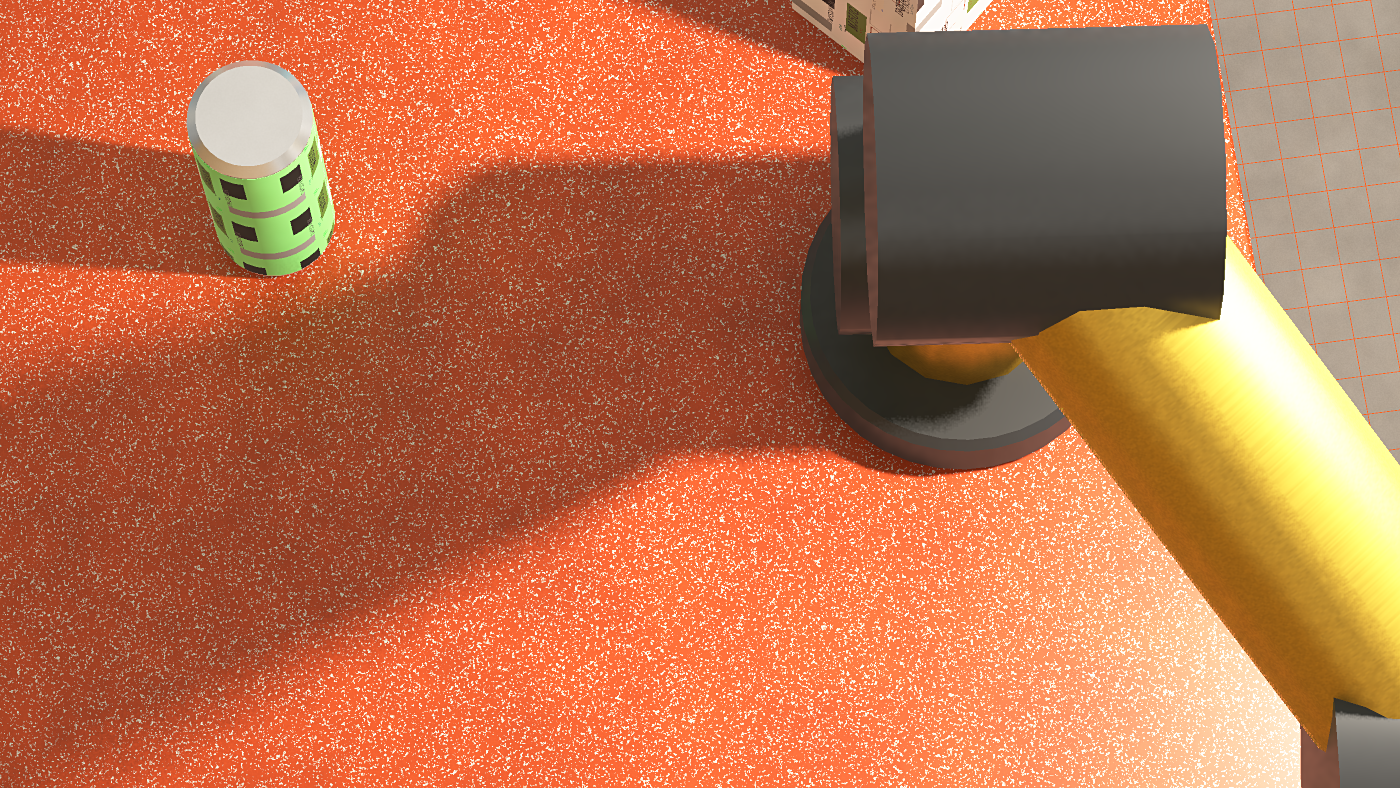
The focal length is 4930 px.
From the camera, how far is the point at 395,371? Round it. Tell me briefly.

Looks like 2.2 metres.

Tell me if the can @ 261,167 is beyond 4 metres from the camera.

Nope.

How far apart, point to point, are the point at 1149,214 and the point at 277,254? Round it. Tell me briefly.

Looks like 0.6 metres.

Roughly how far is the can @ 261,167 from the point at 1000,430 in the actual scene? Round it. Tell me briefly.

They're about 0.3 metres apart.

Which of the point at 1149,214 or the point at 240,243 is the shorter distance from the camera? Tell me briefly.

It's the point at 1149,214.

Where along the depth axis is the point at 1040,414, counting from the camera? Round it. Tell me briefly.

Approximately 2.1 metres.

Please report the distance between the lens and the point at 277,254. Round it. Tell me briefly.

Estimated at 2.2 metres.

